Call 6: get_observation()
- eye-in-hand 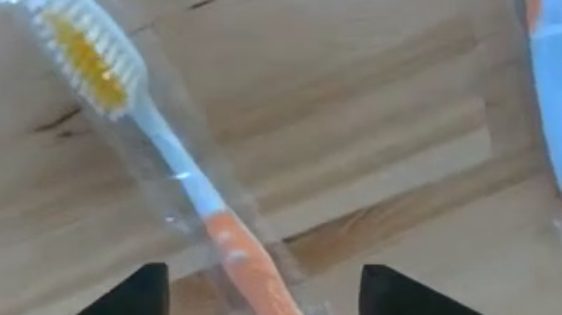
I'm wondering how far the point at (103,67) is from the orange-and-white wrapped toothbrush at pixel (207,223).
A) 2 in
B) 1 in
A

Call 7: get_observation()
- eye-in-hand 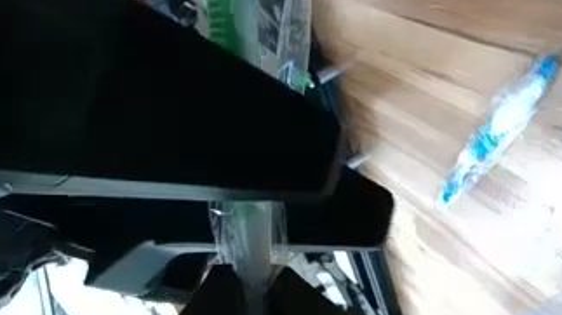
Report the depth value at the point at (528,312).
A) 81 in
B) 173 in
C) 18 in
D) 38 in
C

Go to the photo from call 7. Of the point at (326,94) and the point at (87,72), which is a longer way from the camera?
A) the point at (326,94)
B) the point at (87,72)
A

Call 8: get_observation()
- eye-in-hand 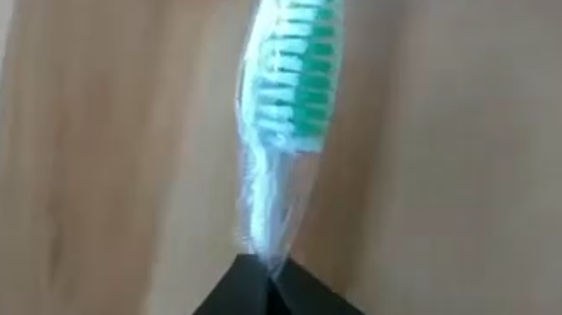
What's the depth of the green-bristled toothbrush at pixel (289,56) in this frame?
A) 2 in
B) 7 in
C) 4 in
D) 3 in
C

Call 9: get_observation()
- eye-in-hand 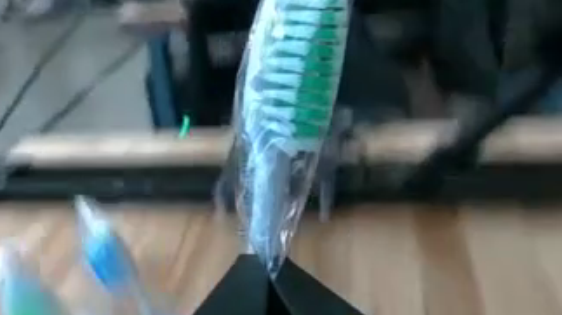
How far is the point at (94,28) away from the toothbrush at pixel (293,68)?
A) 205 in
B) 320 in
A

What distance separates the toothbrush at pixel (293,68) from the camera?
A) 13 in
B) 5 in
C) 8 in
B

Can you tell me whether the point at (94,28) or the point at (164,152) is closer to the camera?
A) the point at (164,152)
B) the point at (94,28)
A

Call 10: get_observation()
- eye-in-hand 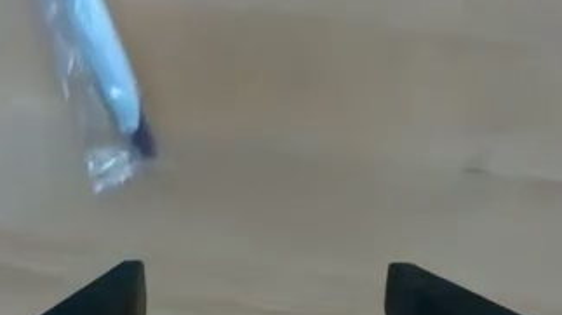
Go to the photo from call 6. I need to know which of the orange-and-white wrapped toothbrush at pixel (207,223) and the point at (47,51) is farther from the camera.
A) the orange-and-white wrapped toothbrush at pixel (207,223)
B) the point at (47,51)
A

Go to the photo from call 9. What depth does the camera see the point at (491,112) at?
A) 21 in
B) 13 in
A

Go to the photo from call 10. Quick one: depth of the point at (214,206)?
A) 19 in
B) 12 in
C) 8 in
C

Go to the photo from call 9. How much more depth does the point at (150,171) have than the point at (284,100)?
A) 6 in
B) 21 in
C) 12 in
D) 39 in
B

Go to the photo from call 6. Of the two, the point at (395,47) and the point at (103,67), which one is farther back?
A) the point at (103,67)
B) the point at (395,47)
B

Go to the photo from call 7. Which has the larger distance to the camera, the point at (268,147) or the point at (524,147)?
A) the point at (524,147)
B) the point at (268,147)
A

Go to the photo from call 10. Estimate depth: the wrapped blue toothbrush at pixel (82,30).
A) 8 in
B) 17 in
A

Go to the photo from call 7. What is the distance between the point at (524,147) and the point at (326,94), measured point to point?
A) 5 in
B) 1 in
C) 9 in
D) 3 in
C

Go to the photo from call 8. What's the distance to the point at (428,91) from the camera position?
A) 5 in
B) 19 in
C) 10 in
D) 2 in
A

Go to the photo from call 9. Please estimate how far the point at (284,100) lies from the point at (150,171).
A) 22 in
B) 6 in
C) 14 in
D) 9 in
A

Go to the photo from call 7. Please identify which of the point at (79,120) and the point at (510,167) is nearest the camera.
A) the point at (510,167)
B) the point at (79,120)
B

